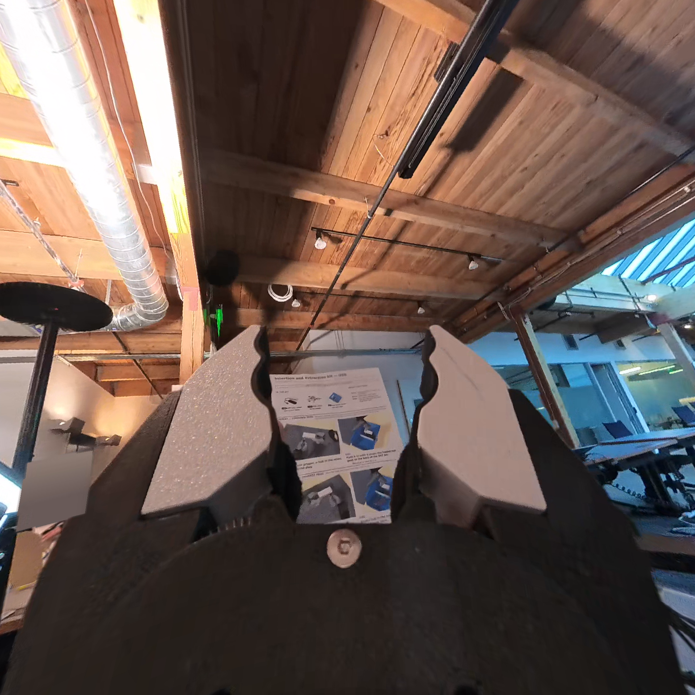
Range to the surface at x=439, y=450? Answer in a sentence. The surface at x=439, y=450 appears at a camera distance of 70 millimetres.
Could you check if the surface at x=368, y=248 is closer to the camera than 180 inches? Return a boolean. True
